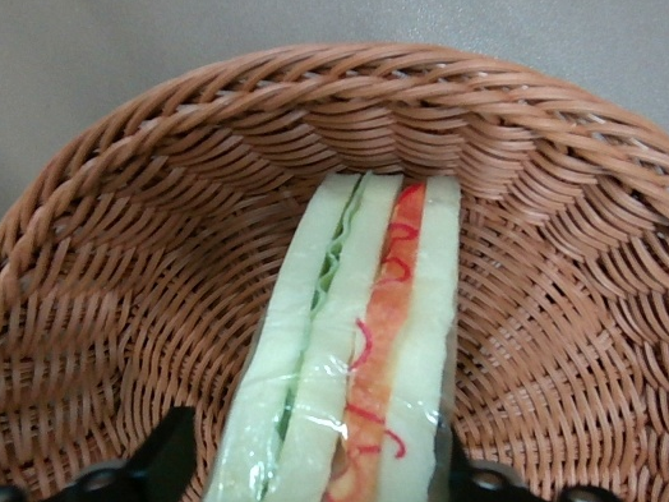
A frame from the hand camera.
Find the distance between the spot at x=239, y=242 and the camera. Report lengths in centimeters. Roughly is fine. 19 centimeters
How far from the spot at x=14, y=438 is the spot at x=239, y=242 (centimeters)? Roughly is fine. 11 centimeters
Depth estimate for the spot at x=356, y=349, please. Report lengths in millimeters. 125 millimeters
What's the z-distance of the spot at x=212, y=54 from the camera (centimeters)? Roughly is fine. 19 centimeters
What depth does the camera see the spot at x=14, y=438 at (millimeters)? 190 millimeters
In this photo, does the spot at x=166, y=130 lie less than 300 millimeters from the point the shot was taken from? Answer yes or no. yes
